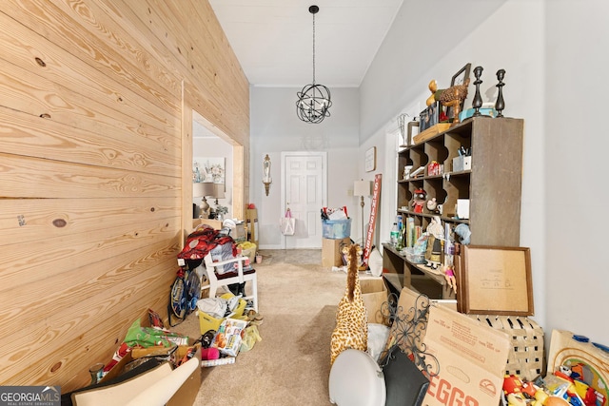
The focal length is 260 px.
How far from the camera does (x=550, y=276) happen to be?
1.25 metres

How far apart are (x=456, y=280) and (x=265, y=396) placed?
128 centimetres

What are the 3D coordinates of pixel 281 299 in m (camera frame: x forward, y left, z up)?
(2.83, 0.26, -1.07)

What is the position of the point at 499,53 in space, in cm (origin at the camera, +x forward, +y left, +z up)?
(154, -117, 90)

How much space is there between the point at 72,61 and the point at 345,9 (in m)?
3.08

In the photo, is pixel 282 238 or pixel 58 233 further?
pixel 282 238

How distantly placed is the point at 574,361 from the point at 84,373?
2.33m

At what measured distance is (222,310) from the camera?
2.16 m

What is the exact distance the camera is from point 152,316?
77.1 inches

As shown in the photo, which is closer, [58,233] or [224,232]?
[58,233]

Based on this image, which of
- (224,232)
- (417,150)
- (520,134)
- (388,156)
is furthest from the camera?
(388,156)

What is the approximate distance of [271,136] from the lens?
5.50 m

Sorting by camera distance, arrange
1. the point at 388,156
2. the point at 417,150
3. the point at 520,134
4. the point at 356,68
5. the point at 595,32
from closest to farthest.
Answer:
the point at 595,32 < the point at 520,134 < the point at 417,150 < the point at 388,156 < the point at 356,68

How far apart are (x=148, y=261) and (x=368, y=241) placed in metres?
3.13

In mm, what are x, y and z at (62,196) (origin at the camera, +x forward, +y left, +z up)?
(1230, 1164, 32)

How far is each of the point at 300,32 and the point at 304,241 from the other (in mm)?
3817

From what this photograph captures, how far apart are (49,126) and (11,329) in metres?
0.86

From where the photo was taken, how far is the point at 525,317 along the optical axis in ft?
4.29

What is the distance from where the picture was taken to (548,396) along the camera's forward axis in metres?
0.99

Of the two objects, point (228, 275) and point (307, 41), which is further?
point (307, 41)

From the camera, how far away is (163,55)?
6.89 feet

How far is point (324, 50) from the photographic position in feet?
13.5

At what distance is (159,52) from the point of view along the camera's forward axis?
205 centimetres
